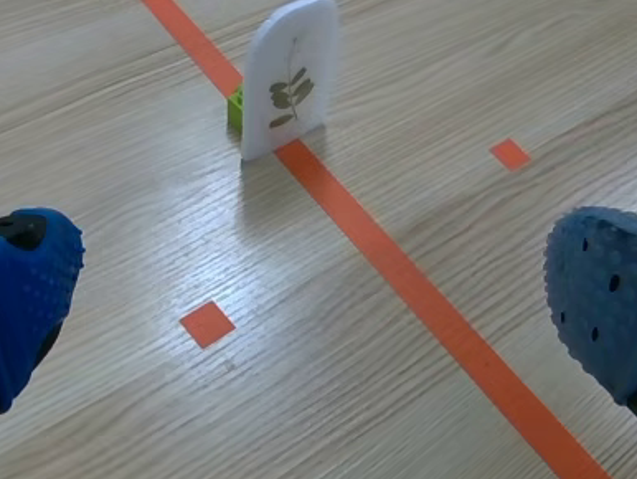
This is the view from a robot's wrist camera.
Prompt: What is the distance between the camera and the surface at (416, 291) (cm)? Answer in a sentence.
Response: Looking through the camera, the surface at (416, 291) is about 35 cm away.

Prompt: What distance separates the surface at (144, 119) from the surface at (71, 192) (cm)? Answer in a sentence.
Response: The surface at (144, 119) and the surface at (71, 192) sit about 7 cm from each other.

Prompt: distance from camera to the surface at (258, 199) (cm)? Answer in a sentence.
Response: The camera is separated from the surface at (258, 199) by 37 cm.

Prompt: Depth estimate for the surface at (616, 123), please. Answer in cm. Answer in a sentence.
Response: The surface at (616, 123) sits 44 cm from the camera.

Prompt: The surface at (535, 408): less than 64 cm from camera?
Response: yes

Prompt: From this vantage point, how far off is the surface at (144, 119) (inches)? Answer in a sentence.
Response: The distance between the lens and the surface at (144, 119) is 15 in.

